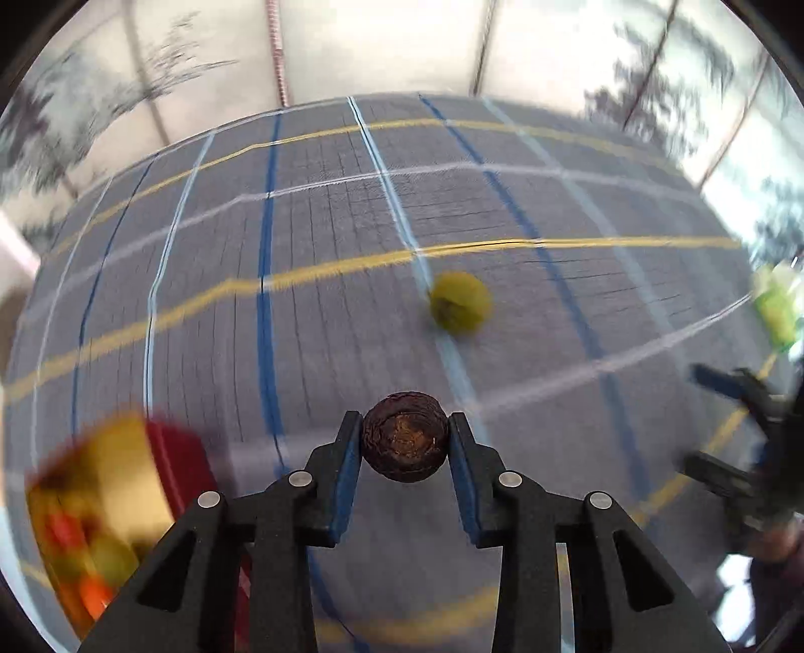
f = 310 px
Operator: Give a pixel on a dark brown wrinkled fruit, and its distance along the optical axis in millimeters.
Robot: column 405, row 436, 105 millimeters
Operator: Find a green round fruit. Give the pixel, then the depth in millimeters.
Robot: column 460, row 302, 160 millimeters
